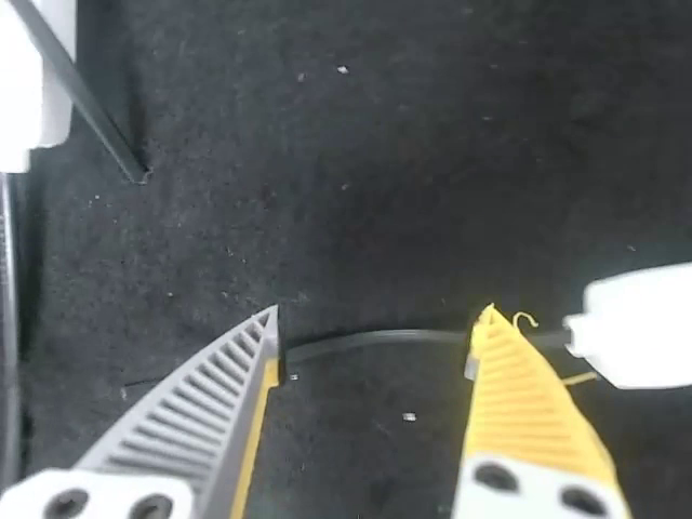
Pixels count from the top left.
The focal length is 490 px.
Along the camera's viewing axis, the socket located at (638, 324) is 13.6 cm out.
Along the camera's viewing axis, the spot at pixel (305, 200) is 13.8 cm out.
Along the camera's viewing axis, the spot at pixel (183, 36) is 12.6 cm out.
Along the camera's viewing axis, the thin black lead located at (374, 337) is 14.9 cm out.
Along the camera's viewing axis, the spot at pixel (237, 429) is 8.8 cm out.
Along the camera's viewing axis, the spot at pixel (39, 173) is 13.1 cm out.
